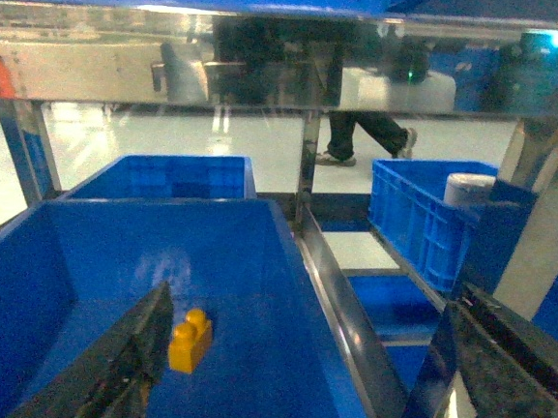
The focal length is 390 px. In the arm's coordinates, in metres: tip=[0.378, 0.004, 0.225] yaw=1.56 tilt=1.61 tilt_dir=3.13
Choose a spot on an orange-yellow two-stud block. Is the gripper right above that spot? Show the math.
Orange-yellow two-stud block: at (190, 340)
Spot straight below the gripper: below the image
Offset right in the image ~ -0.099 m
Offset up in the image ~ 0.274 m
Image right, in the arm's axes = (cos(yaw), sin(yaw)) = (cos(1.56), sin(1.56)) = (0.011, 1.000)
Image up, in the arm's axes = (-sin(yaw), cos(yaw)) = (-1.000, 0.011)
Move = offset right * image right + offset up * image up = -0.099 * (0.011, 1.000) + 0.274 * (-1.000, 0.011) = (-0.275, -0.096) m
New position = tip + move = (0.378, 0.004) + (-0.275, -0.096) = (0.103, -0.092) m
Length of the move = sqrt((-0.275)**2 + (-0.096)**2) = 0.291 m
Lined up (within 0.02 m)? 0.291 >= 0.02, so no
